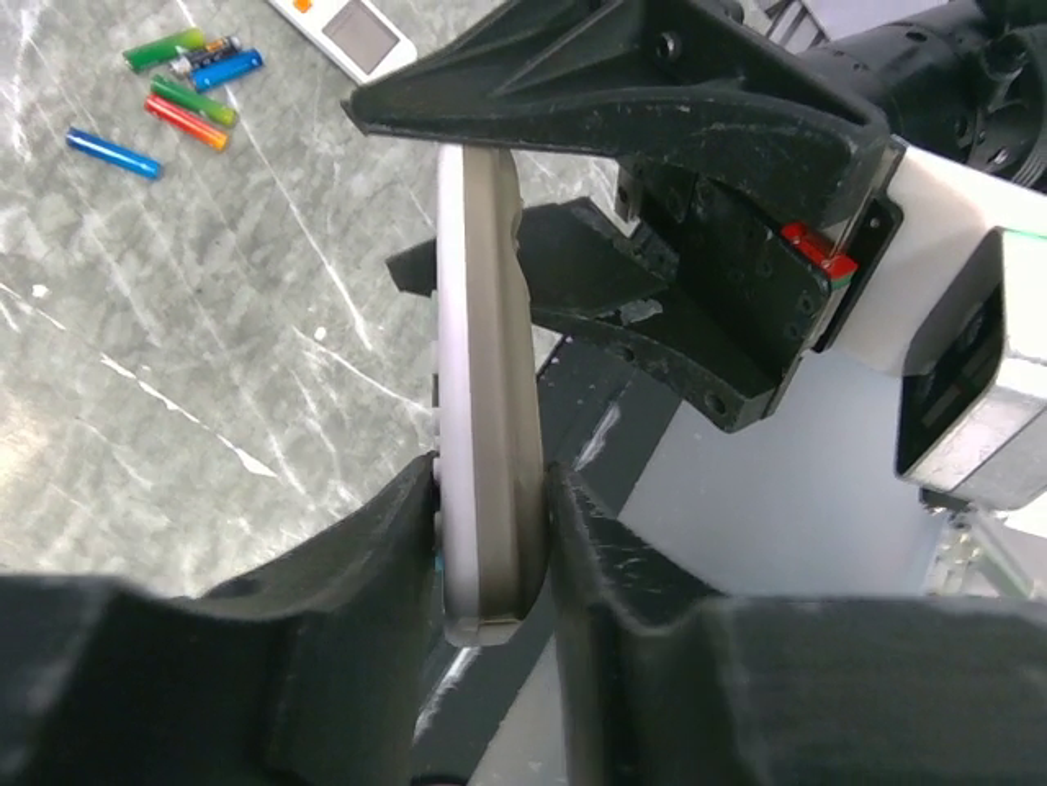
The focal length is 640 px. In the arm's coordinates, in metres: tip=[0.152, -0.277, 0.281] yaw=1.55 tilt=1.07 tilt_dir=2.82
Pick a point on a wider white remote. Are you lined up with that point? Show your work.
Wider white remote: pixel (354, 33)
Where the gripper would land if lowered straight down: (495, 473)
Offset right in the picture ≈ 0.014 m, after correcting for the viewing angle (in raw pixels, the point is left of the landing spot)
Offset up in the picture ≈ 0.267 m
Picture right, in the arm's axes = (cos(yaw), sin(yaw)) = (cos(1.55), sin(1.55)) = (0.021, 1.000)
Picture up, in the arm's axes = (-sin(yaw), cos(yaw)) = (-1.000, 0.021)
Move = offset right × picture right + offset up × picture up = 0.014 × (0.021, 1.000) + 0.267 × (-1.000, 0.021) = (-0.267, 0.020) m
Goal = tip + move = (0.152, -0.277) + (-0.267, 0.020) = (-0.115, -0.257) m
Length of the move = √((-0.267)² + 0.020²) = 0.268 m
Lined up (within 0.02 m)? 0.268 ≥ 0.02, so no
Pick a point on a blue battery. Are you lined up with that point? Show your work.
Blue battery: pixel (77, 140)
Where the gripper would land if lowered straight down: (495, 473)
Offset right in the picture ≈ -0.122 m
Offset up in the picture ≈ 0.169 m
Picture right, in the arm's axes = (cos(yaw), sin(yaw)) = (cos(1.55), sin(1.55)) = (0.021, 1.000)
Picture up, in the arm's axes = (-sin(yaw), cos(yaw)) = (-1.000, 0.021)
Move = offset right × picture right + offset up × picture up = -0.122 × (0.021, 1.000) + 0.169 × (-1.000, 0.021) = (-0.172, -0.118) m
Goal = tip + move = (0.152, -0.277) + (-0.172, -0.118) = (-0.020, -0.395) m
Length of the move = √((-0.172)² + (-0.118)²) = 0.209 m
Lined up (within 0.02 m)? 0.209 ≥ 0.02, so no
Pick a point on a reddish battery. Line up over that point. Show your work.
Reddish battery: pixel (161, 107)
Where the gripper would land if lowered straight down: (495, 473)
Offset right in the picture ≈ -0.085 m
Offset up in the picture ≈ 0.196 m
Picture right, in the arm's axes = (cos(yaw), sin(yaw)) = (cos(1.55), sin(1.55)) = (0.021, 1.000)
Picture up, in the arm's axes = (-sin(yaw), cos(yaw)) = (-1.000, 0.021)
Move = offset right × picture right + offset up × picture up = -0.085 × (0.021, 1.000) + 0.196 × (-1.000, 0.021) = (-0.198, -0.081) m
Goal = tip + move = (0.152, -0.277) + (-0.198, -0.081) = (-0.046, -0.358) m
Length of the move = √((-0.198)² + (-0.081)²) = 0.214 m
Lined up to begin with (within 0.02 m)? 0.214 ≥ 0.02, so no
